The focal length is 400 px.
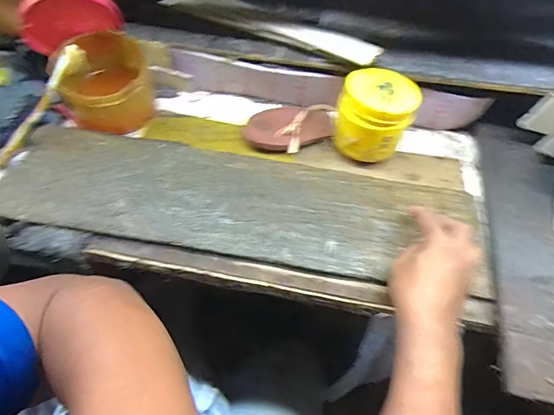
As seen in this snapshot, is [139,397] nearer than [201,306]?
Yes

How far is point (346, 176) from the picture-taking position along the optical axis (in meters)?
0.544

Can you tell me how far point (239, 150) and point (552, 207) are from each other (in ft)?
1.388

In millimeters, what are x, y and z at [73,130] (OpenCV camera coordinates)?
(-277, -106, 550)

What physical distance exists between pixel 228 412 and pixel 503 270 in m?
0.406

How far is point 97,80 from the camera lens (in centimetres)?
61.2

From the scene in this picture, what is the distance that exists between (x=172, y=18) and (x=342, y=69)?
291 mm

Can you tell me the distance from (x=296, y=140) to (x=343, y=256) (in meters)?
0.187

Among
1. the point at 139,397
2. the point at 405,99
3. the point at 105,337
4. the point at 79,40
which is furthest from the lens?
the point at 79,40

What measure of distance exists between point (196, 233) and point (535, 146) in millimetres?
502

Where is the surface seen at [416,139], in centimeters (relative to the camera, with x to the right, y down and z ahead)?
(21.2, -10.4, 60.9)

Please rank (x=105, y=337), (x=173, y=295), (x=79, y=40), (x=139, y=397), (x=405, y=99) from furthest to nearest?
(x=173, y=295), (x=79, y=40), (x=405, y=99), (x=105, y=337), (x=139, y=397)

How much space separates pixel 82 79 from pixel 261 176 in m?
0.309

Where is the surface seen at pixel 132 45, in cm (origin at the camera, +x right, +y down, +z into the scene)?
(-21.1, -23.7, 58.8)

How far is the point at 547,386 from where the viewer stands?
398mm

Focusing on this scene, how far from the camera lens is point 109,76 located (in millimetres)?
621

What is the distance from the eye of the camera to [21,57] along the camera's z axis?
0.585 meters

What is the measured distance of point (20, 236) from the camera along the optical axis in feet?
1.506

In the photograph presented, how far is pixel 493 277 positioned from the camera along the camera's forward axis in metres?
0.474

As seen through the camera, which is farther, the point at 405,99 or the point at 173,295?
the point at 173,295

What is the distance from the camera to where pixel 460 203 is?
526 millimetres

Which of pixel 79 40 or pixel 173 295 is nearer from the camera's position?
pixel 79 40

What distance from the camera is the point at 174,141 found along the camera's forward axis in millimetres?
573
